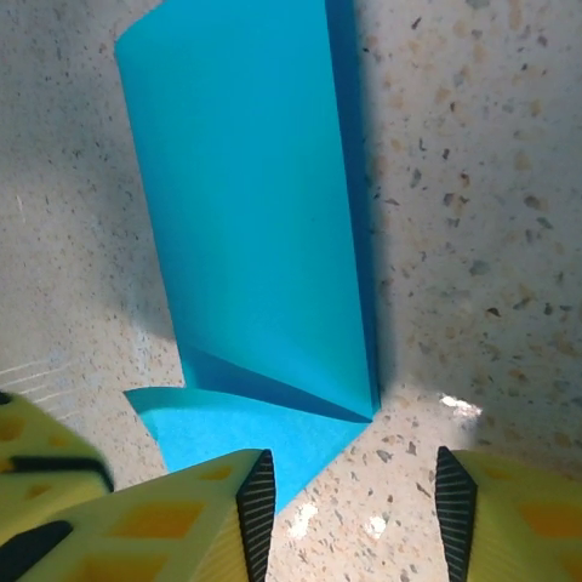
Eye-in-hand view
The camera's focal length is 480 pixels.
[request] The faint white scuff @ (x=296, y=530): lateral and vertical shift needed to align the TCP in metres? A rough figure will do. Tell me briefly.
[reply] It needs 0.02 metres to the left and 0.06 metres down.
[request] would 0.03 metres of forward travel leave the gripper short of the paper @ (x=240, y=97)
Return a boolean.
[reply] true
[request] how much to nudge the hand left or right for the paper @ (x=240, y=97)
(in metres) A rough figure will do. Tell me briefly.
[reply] Around 0.03 metres to the left.
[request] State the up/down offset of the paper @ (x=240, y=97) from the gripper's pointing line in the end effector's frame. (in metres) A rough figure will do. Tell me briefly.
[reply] Offset is 0.06 metres up.
